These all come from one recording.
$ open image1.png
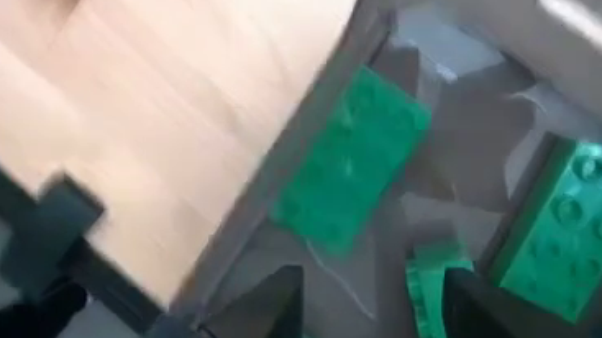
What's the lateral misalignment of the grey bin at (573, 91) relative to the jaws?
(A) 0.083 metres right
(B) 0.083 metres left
(A) 0.083 metres right
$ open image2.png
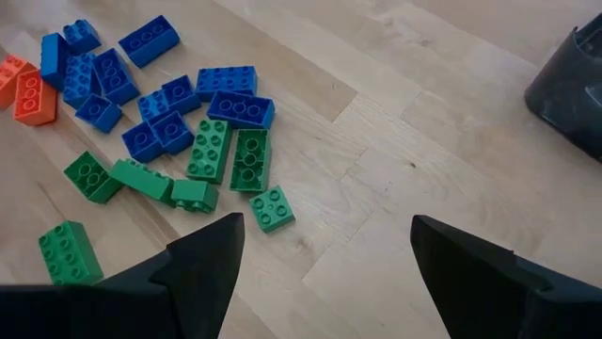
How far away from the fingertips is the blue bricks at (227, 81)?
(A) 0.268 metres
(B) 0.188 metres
(A) 0.268 metres
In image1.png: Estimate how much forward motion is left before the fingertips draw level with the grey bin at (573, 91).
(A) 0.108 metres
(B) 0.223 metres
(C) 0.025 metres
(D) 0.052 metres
(A) 0.108 metres
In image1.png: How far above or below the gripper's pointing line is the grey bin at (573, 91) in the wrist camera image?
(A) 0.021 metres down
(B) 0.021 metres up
(B) 0.021 metres up
